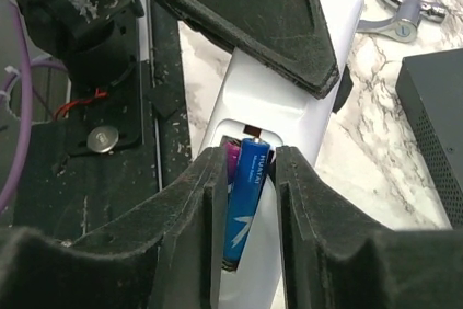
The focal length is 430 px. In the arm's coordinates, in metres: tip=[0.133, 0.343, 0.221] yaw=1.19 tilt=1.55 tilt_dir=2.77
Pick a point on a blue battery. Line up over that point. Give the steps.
Blue battery: at (251, 172)
Going straight down, the gripper lands at: (252, 157)
Gap right in the picture ≈ -0.001 m
Gap up in the picture ≈ -0.004 m
Picture right, in the arm's axes = (cos(yaw), sin(yaw)) = (cos(1.19), sin(1.19)) = (0.372, 0.928)
Picture up, in the arm's axes = (-sin(yaw), cos(yaw)) = (-0.928, 0.372)
Move = gap right × picture right + gap up × picture up = -0.001 × (0.372, 0.928) + (-0.004) × (-0.928, 0.372) = (0.003, -0.002) m
Target = tip + move = (0.133, 0.343) + (0.003, -0.002) = (0.136, 0.341) m
Distance to move = √(0.003² + (-0.002)²) = 0.004 m
Lined up to begin with (within 0.02 m)? 0.004 < 0.02, so yes
